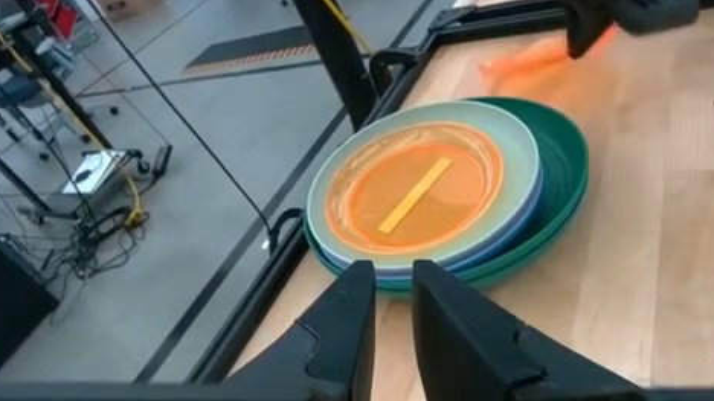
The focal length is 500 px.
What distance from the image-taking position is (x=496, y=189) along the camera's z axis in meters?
0.387

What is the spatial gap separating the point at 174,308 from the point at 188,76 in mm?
2855

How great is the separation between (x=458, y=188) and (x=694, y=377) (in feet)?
0.675

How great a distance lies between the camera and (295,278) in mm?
473

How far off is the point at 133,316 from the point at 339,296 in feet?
7.515

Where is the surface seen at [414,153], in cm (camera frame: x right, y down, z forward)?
(5.3, -4.4, 46.6)

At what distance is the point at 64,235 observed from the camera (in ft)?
9.309

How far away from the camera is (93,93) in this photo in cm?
470.9

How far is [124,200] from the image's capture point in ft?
9.666

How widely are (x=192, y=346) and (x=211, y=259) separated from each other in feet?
1.533

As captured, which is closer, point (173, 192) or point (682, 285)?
point (682, 285)

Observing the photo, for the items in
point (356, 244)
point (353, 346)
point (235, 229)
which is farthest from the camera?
point (235, 229)

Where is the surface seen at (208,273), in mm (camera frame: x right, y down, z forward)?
(-651, 320, 2142)

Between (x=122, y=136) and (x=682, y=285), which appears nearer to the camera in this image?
(x=682, y=285)

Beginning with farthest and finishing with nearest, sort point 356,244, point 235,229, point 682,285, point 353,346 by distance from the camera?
1. point 235,229
2. point 356,244
3. point 682,285
4. point 353,346

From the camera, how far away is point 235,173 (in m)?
2.725

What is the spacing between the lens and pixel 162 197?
2844 millimetres

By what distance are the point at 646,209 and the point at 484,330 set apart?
15.00 inches

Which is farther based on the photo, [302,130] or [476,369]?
[302,130]

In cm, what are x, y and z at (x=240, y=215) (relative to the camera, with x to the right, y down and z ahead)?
(-56.9, 7.4, 239.2)

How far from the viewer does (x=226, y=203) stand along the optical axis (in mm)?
2530

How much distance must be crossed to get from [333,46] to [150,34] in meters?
4.913

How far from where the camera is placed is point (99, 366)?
1.936 metres
